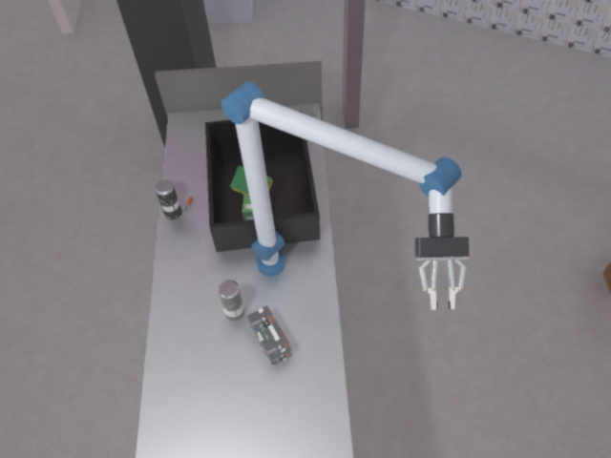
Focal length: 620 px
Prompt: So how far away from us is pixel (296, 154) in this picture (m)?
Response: about 1.97 meters

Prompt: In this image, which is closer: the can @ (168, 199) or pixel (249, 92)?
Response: pixel (249, 92)

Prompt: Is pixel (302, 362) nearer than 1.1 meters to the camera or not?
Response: no

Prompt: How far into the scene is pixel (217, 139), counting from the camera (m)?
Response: about 1.95 meters

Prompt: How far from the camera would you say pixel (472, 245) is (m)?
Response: about 2.86 meters

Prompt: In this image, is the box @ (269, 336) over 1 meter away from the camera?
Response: yes

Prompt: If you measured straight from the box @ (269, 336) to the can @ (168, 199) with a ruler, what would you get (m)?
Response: about 0.51 meters

